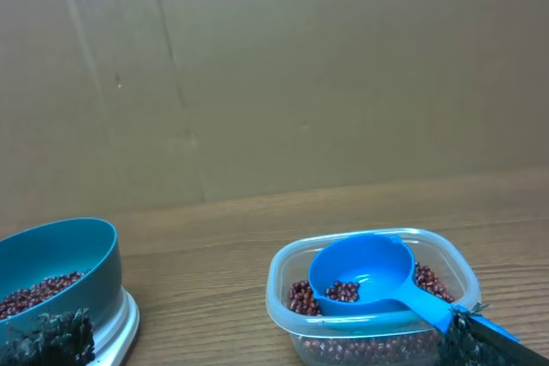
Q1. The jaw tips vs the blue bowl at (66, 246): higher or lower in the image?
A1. lower

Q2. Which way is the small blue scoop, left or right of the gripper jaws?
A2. right

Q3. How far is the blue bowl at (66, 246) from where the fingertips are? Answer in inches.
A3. 15 inches

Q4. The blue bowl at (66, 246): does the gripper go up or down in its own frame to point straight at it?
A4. down

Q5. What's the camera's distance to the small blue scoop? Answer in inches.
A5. 13 inches

